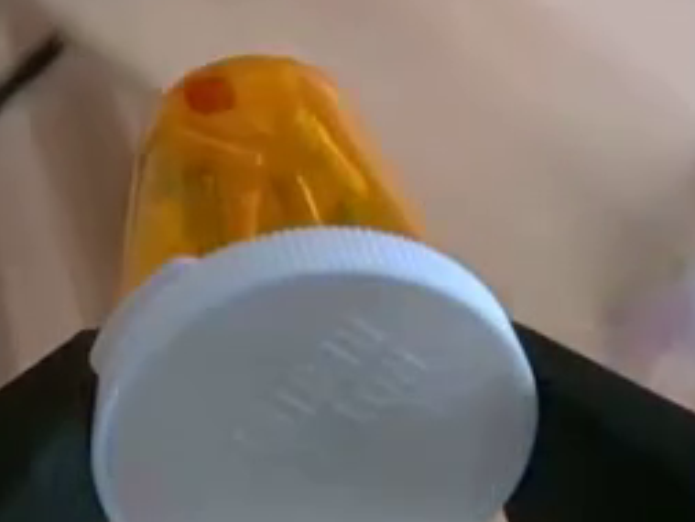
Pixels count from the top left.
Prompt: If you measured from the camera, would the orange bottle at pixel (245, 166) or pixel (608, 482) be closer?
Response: Pixel (608, 482).

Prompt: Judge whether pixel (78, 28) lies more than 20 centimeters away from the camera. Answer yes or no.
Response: Yes.

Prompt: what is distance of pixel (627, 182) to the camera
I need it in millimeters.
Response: 301 millimeters.

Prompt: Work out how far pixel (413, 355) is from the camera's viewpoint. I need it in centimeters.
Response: 8.6 centimeters.

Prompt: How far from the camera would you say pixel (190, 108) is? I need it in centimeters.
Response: 12.6 centimeters.

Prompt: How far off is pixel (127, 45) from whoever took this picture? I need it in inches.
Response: 10.1 inches.

